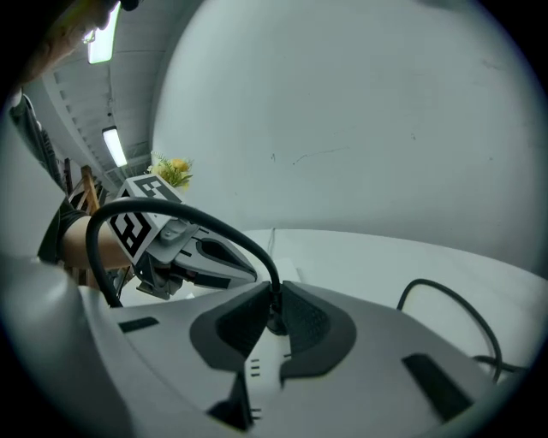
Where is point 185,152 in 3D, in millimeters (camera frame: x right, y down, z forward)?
(-596, -438, 704)

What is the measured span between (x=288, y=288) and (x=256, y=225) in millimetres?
441

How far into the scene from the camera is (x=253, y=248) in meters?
0.094

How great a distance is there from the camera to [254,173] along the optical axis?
1.361 feet

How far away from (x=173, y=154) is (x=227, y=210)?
2.853ft

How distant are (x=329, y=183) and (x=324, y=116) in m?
0.150

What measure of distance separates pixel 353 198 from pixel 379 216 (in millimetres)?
71

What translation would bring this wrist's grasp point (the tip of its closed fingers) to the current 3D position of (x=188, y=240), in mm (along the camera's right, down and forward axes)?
(-105, -24, 42)

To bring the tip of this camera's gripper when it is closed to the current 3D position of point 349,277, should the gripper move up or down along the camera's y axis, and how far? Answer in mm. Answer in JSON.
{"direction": "down", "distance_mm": 36}

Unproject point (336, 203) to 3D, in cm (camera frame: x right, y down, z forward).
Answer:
(14.8, -3.7, 29.3)

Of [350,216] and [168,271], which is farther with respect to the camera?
[350,216]

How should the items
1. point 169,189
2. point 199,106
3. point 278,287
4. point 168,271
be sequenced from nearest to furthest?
1. point 278,287
2. point 168,271
3. point 169,189
4. point 199,106

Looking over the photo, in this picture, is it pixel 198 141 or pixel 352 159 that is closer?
pixel 352 159

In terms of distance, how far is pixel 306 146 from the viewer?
28.0 centimetres

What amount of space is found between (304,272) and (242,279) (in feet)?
0.368

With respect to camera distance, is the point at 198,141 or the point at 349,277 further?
the point at 198,141

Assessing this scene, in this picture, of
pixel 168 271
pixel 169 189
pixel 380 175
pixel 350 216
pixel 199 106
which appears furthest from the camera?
pixel 199 106

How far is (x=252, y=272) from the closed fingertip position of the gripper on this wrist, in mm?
74

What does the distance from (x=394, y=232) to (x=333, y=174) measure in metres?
0.192

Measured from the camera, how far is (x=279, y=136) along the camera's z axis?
308mm

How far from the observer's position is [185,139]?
2.131 ft

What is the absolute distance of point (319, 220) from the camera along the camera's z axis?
13.40 inches

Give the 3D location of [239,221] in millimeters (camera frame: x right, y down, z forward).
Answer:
(-168, 12, 594)

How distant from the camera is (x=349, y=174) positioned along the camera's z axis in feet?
0.814

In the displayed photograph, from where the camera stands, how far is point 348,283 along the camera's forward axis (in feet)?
0.527

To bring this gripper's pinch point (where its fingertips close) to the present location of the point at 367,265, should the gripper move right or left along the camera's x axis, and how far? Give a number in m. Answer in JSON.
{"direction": "right", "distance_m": 0.157}

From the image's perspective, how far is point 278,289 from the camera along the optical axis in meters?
0.103
